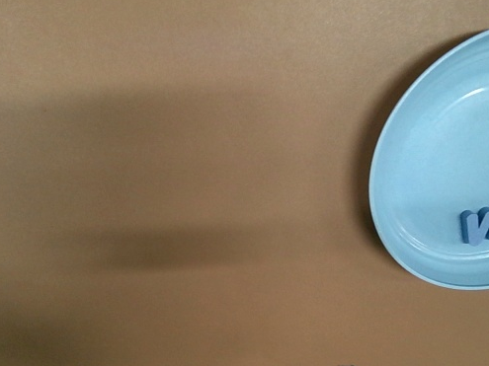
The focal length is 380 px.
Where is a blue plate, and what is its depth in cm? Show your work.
Location: (466, 187)
Opposite edges: (466, 41), (466, 288)
Apparent span = 288 - 41 = 247 px
Physical span ≈ 18.7 cm
Depth = focal length · physical span / apparent span = 380 · 18.7 / 247 = 28.8 cm
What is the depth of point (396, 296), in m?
0.341
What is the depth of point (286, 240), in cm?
31.6
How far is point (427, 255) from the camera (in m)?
0.314
